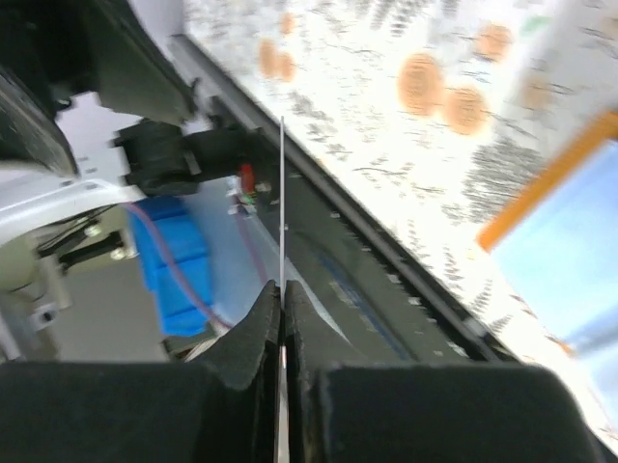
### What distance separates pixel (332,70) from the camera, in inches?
13.9 in

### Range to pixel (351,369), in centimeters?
3.4 cm

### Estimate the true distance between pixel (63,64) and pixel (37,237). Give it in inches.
28.3 in

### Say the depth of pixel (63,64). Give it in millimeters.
200 mm

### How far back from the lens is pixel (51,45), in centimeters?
19.2 cm

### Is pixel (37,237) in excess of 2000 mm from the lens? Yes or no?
No

